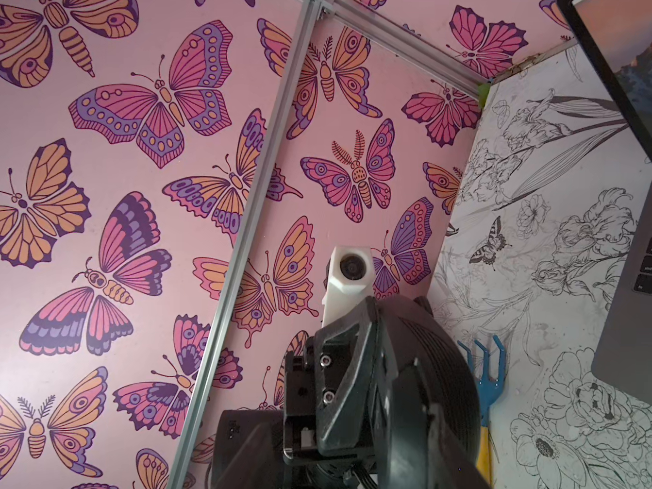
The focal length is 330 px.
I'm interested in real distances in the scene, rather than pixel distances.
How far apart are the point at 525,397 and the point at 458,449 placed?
1.370 ft

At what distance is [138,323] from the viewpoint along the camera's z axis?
0.640 meters

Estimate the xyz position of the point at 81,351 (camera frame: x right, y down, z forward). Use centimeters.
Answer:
(-44.6, 18.5, 62.7)

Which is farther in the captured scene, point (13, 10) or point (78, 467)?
point (78, 467)

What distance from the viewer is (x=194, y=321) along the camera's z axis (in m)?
0.658

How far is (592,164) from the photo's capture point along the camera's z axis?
15.70 inches

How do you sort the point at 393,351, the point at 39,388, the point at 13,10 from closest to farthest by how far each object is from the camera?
the point at 393,351 → the point at 13,10 → the point at 39,388

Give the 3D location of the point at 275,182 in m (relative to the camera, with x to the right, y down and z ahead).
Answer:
(-0.096, -0.113, 0.660)

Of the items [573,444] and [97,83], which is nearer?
[573,444]

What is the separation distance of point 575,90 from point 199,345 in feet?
2.483

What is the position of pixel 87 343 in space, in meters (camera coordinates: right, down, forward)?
(-0.435, 0.172, 0.628)

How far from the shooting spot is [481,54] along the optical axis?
63.7 centimetres

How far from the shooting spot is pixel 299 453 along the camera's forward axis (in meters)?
0.188

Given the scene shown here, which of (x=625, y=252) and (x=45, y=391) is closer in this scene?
(x=625, y=252)

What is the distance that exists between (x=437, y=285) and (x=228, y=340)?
43.6 cm

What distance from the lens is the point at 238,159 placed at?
64.5 cm

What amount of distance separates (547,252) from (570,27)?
0.253 metres

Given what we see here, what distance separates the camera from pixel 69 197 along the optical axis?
601 mm

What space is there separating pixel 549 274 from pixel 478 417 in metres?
0.396

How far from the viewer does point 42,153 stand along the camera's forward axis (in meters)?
0.589

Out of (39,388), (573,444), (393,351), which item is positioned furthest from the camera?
(39,388)

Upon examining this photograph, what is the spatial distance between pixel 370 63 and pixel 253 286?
1.589ft

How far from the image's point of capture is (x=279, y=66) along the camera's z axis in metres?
0.641
